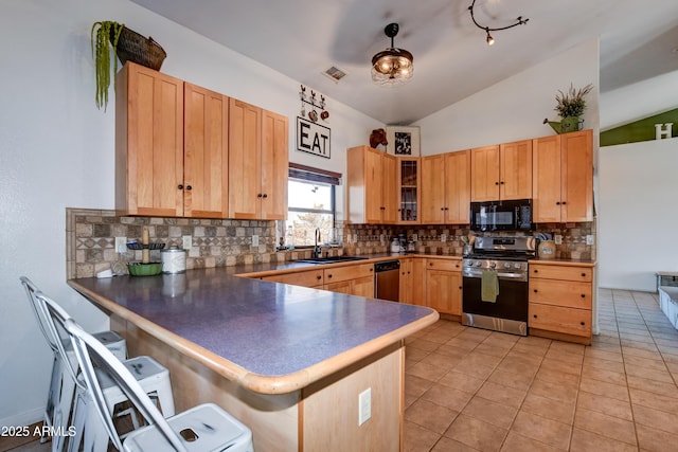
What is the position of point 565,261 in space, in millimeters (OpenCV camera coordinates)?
(2539, 404, 3500)

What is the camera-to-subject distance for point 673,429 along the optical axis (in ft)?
6.30

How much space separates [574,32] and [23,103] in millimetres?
5104

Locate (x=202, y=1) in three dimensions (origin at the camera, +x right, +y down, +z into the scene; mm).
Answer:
(-1033, -1704, 2365)

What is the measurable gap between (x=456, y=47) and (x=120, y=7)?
309cm

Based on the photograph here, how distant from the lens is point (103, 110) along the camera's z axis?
2211 millimetres

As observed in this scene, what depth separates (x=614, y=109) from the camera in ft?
19.7

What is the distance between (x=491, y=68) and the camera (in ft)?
13.1

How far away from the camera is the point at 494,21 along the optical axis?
311 centimetres

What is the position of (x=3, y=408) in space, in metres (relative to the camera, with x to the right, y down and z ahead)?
(-2.02, 1.10, 1.88)

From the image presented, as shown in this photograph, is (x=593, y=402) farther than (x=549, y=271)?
No

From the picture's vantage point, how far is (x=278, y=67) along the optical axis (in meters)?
3.32

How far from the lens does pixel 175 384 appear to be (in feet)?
4.77

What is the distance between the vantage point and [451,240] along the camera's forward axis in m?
4.82

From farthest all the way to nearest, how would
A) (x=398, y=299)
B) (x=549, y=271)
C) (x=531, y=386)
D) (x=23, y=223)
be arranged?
(x=398, y=299) → (x=549, y=271) → (x=531, y=386) → (x=23, y=223)

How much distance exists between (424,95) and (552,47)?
1551mm

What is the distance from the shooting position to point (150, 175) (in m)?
2.14

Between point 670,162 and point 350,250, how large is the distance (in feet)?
21.2

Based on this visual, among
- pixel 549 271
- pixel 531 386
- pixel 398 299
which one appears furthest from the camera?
pixel 398 299

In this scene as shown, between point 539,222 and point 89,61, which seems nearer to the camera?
point 89,61

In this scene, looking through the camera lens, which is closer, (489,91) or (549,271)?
(549,271)

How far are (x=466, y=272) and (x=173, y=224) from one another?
342 cm

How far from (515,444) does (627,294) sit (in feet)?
19.7
